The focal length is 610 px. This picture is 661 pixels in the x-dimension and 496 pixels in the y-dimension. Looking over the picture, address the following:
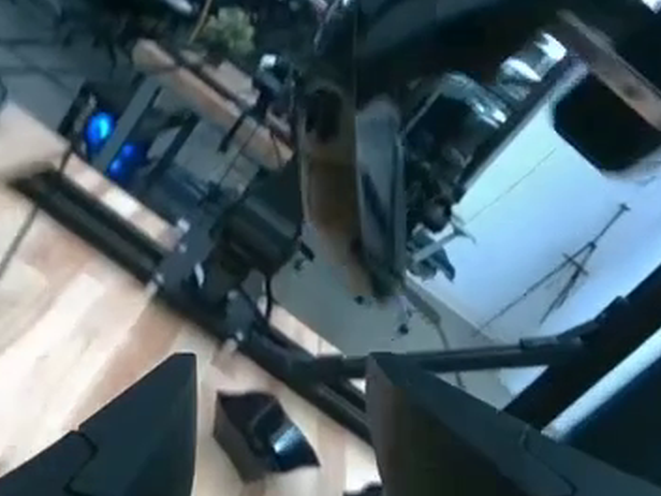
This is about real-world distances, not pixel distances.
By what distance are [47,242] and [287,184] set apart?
255 millimetres

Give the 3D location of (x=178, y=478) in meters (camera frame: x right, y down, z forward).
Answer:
(-0.022, 0.033, 0.083)

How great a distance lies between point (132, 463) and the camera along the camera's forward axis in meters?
0.062

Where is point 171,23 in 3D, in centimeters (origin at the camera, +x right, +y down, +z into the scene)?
(-106.6, -150.1, 399.8)

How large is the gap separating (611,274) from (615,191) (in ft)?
1.809

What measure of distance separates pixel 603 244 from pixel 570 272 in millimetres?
273

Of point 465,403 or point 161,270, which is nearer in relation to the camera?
point 465,403

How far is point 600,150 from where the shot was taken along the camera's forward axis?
0.237 m

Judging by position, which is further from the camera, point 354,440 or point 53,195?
point 354,440

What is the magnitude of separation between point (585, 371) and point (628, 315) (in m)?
0.072

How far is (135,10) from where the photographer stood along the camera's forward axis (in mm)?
4150

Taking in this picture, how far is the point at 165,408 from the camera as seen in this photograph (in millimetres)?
77

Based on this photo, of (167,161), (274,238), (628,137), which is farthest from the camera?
(167,161)

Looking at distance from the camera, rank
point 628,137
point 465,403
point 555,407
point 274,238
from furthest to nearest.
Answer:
1. point 555,407
2. point 274,238
3. point 628,137
4. point 465,403

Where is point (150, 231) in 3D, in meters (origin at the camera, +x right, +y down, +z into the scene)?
(-0.237, -0.023, 0.774)

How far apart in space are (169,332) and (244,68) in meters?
1.890

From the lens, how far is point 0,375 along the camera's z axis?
402mm

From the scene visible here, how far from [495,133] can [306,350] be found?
3.775 m

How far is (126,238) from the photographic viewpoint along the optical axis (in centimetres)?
67.9

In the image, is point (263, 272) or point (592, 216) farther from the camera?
point (592, 216)

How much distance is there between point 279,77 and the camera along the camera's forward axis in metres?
1.798

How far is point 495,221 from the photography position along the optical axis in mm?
4353

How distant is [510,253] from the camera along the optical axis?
4.403m
